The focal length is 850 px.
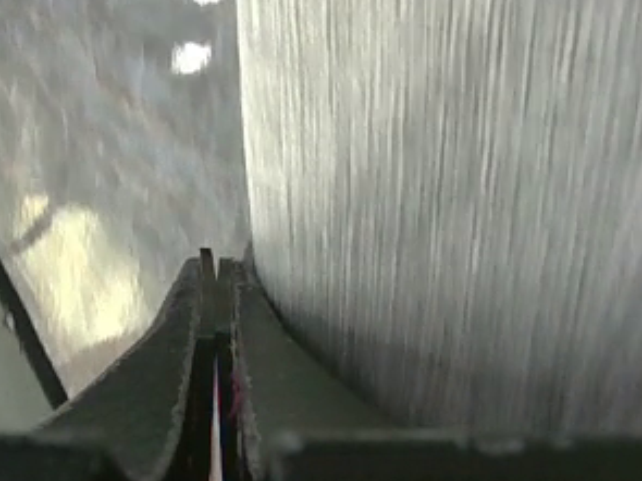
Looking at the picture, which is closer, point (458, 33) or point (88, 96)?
point (458, 33)

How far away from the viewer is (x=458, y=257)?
4.29 inches

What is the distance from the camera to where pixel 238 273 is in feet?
0.452

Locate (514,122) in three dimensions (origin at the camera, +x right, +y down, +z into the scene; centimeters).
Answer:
(2.1, -1.3, 9.6)

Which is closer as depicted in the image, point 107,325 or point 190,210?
point 190,210

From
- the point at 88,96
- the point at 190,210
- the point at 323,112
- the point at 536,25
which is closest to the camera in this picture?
the point at 536,25

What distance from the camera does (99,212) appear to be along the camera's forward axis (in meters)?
0.200

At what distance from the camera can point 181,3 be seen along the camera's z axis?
0.142m

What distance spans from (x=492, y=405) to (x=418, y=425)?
0.58 inches

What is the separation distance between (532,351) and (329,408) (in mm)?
30

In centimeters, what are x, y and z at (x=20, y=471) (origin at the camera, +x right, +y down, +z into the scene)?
(-1.2, 0.9, 3.4)

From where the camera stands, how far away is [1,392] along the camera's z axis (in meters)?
0.329

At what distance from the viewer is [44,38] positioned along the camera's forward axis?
19.5 cm

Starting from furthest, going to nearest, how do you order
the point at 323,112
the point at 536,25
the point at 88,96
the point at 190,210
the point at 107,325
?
the point at 107,325 > the point at 88,96 > the point at 190,210 > the point at 323,112 > the point at 536,25

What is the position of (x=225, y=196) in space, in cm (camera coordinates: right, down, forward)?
(-1.7, -0.8, 15.0)

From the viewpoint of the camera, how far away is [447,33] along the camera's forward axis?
0.097 metres

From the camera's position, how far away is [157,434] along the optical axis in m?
0.079

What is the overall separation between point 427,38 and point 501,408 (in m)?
0.047

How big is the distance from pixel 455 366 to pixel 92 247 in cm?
12.0

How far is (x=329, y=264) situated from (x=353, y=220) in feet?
0.034

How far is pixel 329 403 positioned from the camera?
8.9 cm

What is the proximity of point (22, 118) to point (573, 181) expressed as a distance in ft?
0.564
